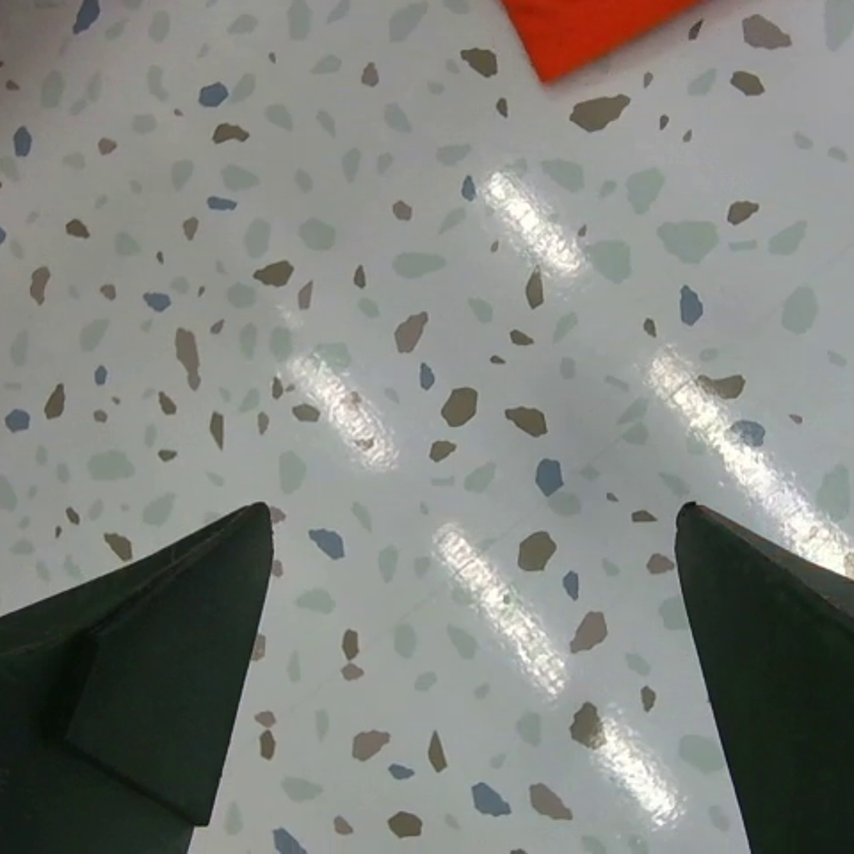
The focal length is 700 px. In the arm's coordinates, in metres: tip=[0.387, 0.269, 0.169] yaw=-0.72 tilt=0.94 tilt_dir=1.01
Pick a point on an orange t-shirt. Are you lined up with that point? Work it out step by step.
Orange t-shirt: at (564, 34)
Where the gripper would land if lowered straight down: (555, 496)
Offset right in the picture ≈ 0.006 m
Offset up in the picture ≈ 0.196 m
Picture right, in the arm's axes = (cos(yaw), sin(yaw)) = (cos(-0.72), sin(-0.72)) = (0.752, -0.659)
Picture up, in the arm's axes = (-sin(yaw), cos(yaw)) = (0.659, 0.752)
Move = offset right · picture right + offset up · picture up = 0.006 · (0.752, -0.659) + 0.196 · (0.659, 0.752) = (0.134, 0.143) m
Goal = tip + move = (0.387, 0.269) + (0.134, 0.143) = (0.521, 0.412) m
Length of the move = √(0.134² + 0.143²) = 0.196 m
Lined up (within 0.02 m)? 0.196 ≥ 0.02, so no
